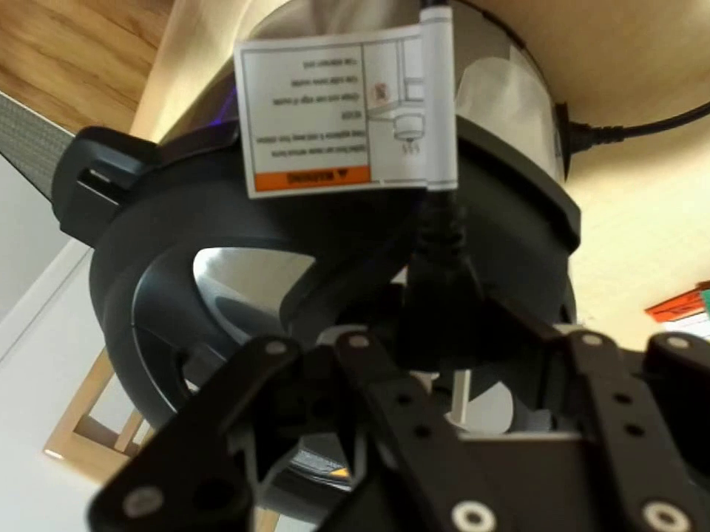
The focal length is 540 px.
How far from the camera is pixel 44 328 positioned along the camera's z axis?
111.4 cm

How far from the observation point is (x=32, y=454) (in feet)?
3.24

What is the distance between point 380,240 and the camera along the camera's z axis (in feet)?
0.64

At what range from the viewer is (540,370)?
144 mm

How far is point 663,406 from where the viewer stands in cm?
11.8

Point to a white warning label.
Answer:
(310,119)

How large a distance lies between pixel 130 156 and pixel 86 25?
1350 millimetres

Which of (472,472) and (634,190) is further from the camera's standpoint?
(634,190)

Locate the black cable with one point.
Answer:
(439,276)

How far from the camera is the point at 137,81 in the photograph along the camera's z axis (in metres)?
1.43

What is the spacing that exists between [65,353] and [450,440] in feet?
3.93

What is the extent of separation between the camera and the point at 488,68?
0.28 metres

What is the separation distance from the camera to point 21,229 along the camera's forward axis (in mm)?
1715

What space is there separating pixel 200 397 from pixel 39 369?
1.15m

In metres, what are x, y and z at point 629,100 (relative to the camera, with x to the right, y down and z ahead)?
(0.207, -0.125, 0.414)

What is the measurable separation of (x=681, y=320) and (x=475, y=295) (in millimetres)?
511

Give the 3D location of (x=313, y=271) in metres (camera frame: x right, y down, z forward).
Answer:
(-0.016, 0.002, 0.208)

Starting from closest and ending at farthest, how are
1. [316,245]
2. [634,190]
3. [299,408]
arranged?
1. [299,408]
2. [316,245]
3. [634,190]

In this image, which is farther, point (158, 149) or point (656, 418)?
point (158, 149)
